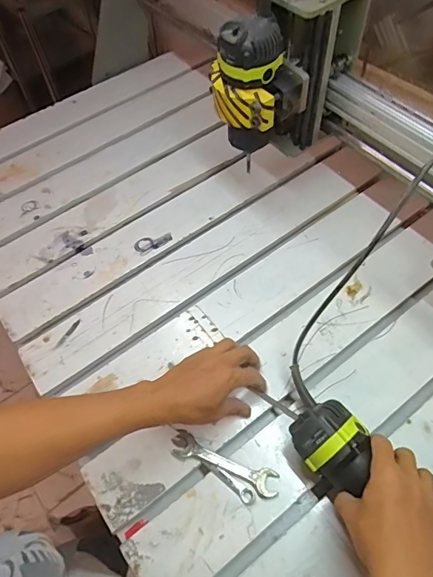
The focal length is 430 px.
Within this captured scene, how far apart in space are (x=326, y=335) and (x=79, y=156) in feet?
1.93

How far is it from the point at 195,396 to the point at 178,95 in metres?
0.71

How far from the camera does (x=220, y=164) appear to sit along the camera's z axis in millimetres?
817

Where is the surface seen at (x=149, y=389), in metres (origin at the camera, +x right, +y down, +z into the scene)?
(-0.076, 0.115, 0.489)

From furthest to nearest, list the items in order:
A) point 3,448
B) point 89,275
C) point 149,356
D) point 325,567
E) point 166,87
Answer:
point 166,87, point 89,275, point 149,356, point 325,567, point 3,448

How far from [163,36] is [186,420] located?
34.80 inches

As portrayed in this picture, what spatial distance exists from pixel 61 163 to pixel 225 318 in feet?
1.55

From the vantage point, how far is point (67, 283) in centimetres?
70.4

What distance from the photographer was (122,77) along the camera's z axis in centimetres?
98.4

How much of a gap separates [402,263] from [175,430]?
42.7 centimetres

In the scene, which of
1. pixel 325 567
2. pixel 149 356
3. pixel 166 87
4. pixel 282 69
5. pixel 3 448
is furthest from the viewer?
pixel 166 87

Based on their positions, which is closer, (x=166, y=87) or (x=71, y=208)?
(x=71, y=208)

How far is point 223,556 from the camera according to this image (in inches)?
19.36

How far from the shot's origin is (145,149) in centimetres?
84.9

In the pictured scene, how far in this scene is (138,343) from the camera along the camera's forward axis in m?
0.64

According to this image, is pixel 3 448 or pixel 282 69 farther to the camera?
pixel 282 69

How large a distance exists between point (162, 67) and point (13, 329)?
2.291ft

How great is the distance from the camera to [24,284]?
2.330 feet

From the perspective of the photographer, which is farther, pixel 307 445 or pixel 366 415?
pixel 366 415

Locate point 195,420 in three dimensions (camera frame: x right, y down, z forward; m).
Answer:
(-0.025, 0.153, 0.503)

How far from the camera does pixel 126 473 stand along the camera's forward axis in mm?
544

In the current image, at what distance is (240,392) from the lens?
0.64 meters

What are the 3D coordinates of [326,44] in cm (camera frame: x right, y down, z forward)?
(13.7, -30.2, 53.1)
